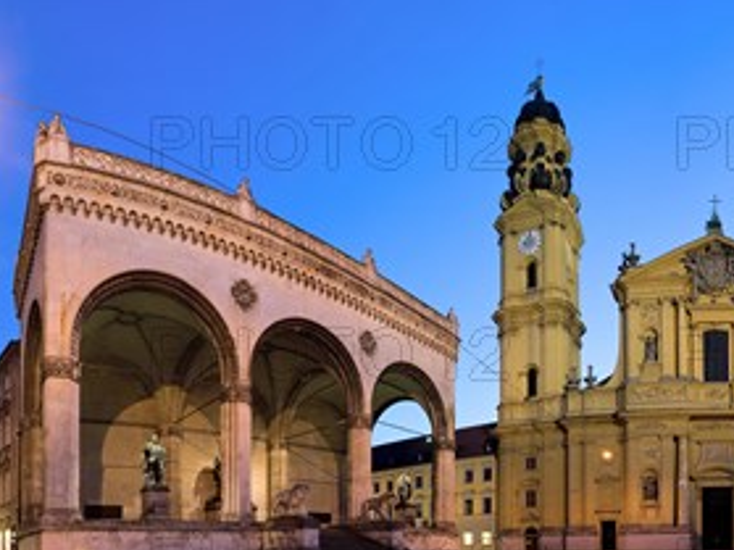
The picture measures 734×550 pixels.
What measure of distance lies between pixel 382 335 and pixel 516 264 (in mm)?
27275

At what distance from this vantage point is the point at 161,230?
118 feet

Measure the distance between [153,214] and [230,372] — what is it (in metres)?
5.93

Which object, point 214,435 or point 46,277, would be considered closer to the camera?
point 46,277

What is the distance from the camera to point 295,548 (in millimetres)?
37789

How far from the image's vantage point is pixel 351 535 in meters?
42.3

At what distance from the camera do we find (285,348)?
48414 millimetres

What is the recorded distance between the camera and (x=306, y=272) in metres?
42.1

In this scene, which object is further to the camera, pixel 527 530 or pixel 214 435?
pixel 527 530

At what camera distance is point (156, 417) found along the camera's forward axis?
5022 centimetres

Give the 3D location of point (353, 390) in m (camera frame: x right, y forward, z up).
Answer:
(-0.52, 45.21, -4.64)

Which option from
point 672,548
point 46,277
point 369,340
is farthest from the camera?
point 672,548

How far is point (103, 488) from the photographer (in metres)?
49.1

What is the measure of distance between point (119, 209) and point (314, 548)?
1321 cm

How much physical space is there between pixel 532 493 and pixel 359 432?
2839 centimetres

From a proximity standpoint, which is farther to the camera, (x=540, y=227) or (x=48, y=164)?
(x=540, y=227)

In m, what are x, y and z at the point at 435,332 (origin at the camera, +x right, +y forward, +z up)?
(3.25, 53.20, -2.74)

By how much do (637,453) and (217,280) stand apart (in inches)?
1434

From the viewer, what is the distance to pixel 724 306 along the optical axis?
67.6m

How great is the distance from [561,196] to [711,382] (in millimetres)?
15926

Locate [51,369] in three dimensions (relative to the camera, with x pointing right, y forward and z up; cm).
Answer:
(-922, 3326, -276)

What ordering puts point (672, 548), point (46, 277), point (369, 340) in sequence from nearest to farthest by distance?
point (46, 277) → point (369, 340) → point (672, 548)

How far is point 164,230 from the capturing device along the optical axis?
119 ft
